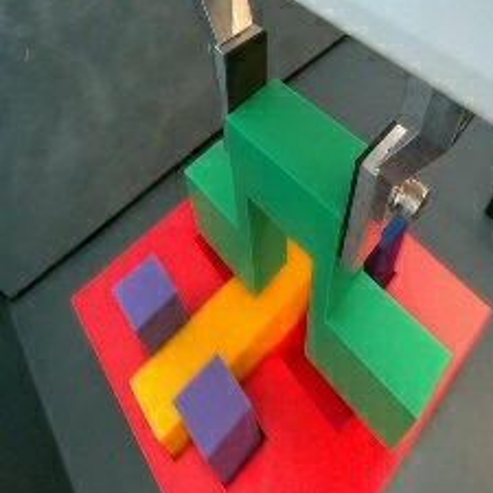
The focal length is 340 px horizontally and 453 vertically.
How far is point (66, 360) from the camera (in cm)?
30.8
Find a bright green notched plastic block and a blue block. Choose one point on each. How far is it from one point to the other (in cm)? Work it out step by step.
Bright green notched plastic block: pixel (290, 167), depth ≈ 13.7 cm
Blue block: pixel (220, 417), depth ≈ 17.1 cm
Difference in the image plane ≈ 9.3 cm
Depth difference = 17.1 − 13.7 = 3.4 cm
Distance = √(difference in the image plane² + depth difference²) = √(9.3² + 3.4²) = 9.9 cm
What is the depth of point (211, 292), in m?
0.268
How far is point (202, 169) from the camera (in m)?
0.222
